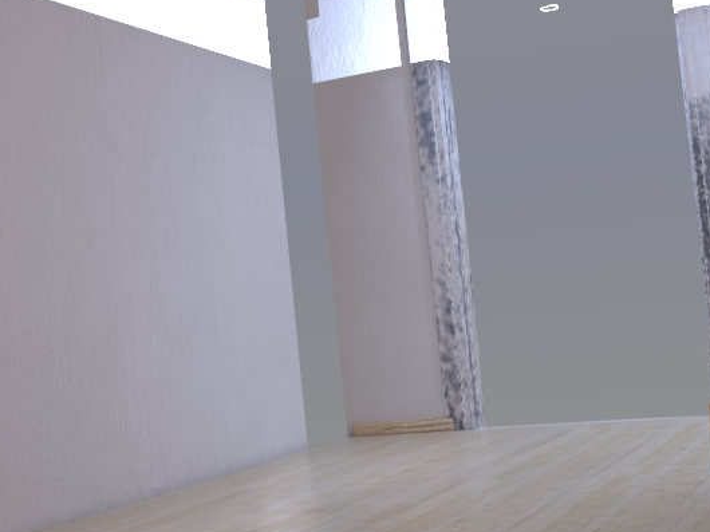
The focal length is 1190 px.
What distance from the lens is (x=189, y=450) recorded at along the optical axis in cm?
339

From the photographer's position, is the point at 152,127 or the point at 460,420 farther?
the point at 460,420

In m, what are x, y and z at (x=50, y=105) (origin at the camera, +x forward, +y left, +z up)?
(3.00, 0.77, 0.41)

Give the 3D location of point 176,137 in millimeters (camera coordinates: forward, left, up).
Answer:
(3510, 528, 379)

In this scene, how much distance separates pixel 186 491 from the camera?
326 centimetres

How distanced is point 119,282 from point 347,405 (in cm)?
139

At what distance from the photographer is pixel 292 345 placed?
13.2 feet

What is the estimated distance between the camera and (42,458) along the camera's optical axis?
2826mm

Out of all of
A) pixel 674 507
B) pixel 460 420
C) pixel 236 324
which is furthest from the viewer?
pixel 460 420

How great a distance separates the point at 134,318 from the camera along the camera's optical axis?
3.22 meters

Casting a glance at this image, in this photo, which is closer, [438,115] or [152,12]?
[152,12]

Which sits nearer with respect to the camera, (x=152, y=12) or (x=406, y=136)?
(x=152, y=12)

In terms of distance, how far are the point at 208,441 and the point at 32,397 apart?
770 millimetres

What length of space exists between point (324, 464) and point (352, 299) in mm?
914

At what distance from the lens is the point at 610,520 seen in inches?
86.1

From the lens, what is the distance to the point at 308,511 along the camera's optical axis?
8.76ft

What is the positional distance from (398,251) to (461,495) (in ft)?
5.52

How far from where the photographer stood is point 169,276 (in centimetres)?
340

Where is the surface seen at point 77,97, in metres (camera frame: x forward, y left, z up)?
(3.11, 0.73, 0.44)

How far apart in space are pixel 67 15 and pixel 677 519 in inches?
78.2

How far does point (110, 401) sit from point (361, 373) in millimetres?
1400

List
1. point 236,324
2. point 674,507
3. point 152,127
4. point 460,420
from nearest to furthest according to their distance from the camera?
point 674,507, point 152,127, point 236,324, point 460,420

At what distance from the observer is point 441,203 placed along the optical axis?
4.18 metres
